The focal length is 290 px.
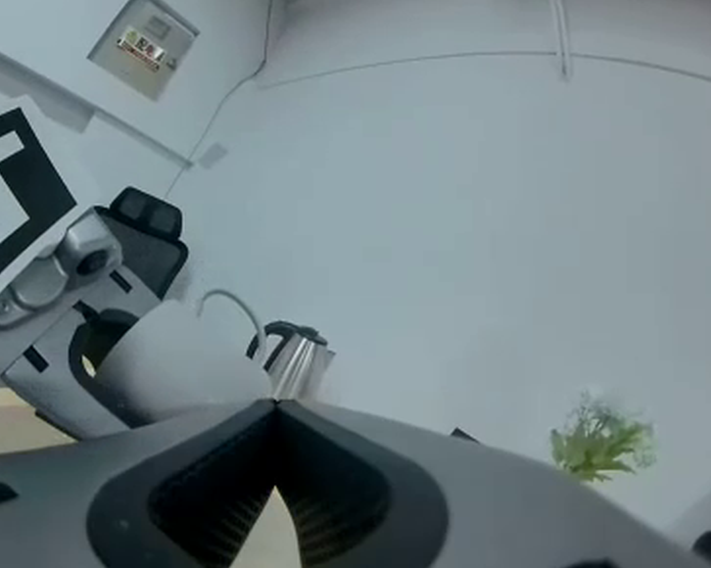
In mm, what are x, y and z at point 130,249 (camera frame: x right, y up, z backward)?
(-1038, 152, -1108)

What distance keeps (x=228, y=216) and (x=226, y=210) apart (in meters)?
0.045

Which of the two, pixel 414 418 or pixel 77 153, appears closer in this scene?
pixel 414 418

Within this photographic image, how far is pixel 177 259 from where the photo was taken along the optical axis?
4.242 ft

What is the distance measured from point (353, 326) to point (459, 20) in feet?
4.624

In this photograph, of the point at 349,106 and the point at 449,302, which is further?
the point at 349,106

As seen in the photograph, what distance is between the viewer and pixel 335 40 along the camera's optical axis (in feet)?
4.643

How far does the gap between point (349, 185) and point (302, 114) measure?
1.920 feet

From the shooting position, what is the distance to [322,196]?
1.196 metres

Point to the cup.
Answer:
(179,363)

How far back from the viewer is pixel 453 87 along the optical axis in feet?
3.407

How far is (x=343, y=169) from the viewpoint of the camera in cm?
118.1

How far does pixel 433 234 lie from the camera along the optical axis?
95.9 centimetres

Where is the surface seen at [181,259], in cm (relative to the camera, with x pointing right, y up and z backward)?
(-87.1, 11.8, -131.2)

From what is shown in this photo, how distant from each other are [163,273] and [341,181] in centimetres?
96.4

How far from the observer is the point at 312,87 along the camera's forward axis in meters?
1.406

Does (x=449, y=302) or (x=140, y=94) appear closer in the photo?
(x=449, y=302)

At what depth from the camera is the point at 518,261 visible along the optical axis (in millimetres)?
828
